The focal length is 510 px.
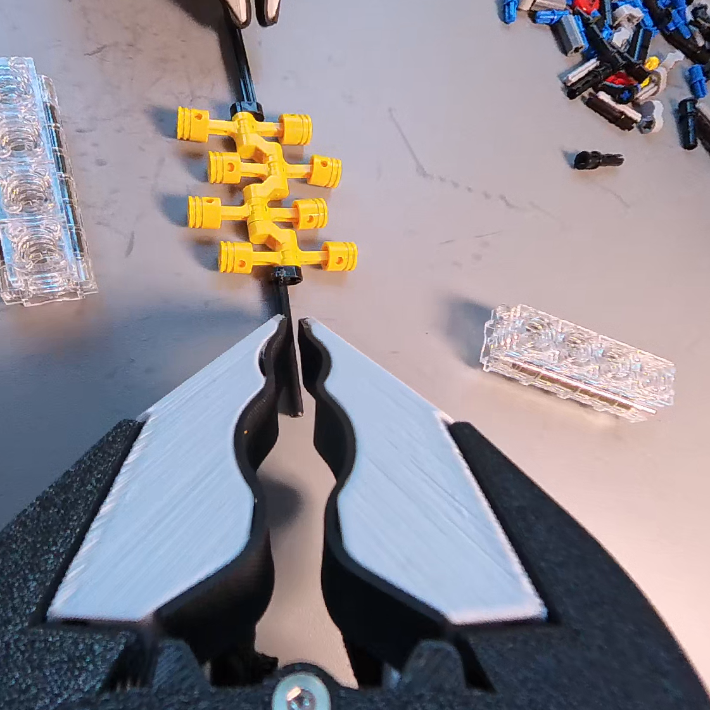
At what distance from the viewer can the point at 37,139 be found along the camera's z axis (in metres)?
0.134

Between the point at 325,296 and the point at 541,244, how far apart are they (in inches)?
3.78

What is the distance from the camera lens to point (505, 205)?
0.701 ft

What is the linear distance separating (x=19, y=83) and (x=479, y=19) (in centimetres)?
19.1

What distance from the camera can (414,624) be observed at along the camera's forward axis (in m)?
0.065

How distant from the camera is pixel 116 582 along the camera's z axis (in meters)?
0.063

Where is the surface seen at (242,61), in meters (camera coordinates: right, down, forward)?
(-0.040, -0.102, 0.180)

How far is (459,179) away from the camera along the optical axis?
8.21 inches

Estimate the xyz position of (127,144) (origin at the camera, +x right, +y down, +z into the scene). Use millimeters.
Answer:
(-74, -67, 161)

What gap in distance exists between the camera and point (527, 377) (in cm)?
18.5

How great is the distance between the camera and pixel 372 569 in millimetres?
69

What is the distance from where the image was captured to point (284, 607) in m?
0.141

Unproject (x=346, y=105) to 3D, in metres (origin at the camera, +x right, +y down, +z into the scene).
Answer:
(-0.004, -0.093, 0.198)

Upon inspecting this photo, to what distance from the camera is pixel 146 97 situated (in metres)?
0.167

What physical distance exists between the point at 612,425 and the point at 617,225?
8.8cm
